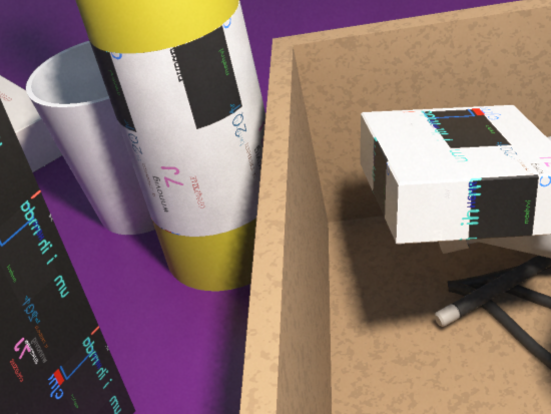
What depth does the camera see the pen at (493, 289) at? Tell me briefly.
Relative to the camera, the pen at (493, 289) sits at a depth of 0.424 m.
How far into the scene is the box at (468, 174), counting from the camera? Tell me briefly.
The box at (468, 174) appears at a camera distance of 0.339 m.
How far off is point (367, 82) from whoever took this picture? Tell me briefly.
The camera sees point (367, 82) at a depth of 0.448 m.
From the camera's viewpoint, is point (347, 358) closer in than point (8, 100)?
yes
